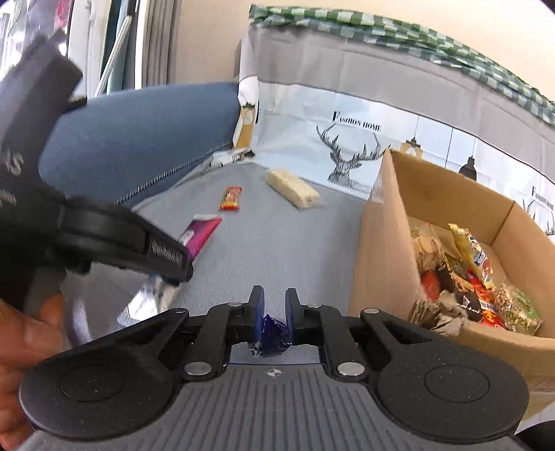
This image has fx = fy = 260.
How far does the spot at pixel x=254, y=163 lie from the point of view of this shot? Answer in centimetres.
57.2 centimetres.
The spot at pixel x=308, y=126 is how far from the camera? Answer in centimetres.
61.8 centimetres.
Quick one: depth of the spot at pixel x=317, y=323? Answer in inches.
3.6 inches.
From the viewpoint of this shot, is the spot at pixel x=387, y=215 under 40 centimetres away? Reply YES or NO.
YES.
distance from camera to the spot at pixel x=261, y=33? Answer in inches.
21.6 inches.
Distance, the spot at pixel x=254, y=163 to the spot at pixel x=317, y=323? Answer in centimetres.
52.2 centimetres.
